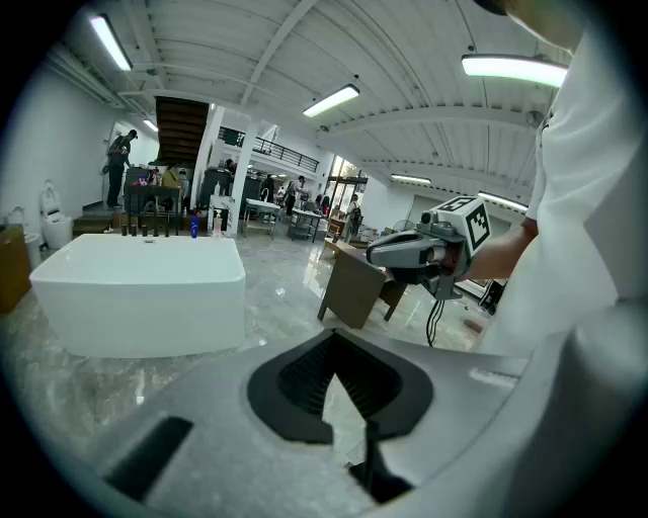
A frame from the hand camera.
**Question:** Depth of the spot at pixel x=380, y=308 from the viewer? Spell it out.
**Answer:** Two hundred two centimetres

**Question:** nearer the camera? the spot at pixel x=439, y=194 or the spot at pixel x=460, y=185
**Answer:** The spot at pixel x=460, y=185

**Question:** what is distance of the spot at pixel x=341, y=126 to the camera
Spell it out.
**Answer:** Two hundred fifty-nine centimetres

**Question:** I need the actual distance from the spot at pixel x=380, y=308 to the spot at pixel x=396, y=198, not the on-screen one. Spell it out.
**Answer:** Five hundred five centimetres

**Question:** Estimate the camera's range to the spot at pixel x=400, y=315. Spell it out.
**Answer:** One hundred ninety-seven centimetres

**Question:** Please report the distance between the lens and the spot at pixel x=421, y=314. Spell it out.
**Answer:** Two hundred thirteen centimetres

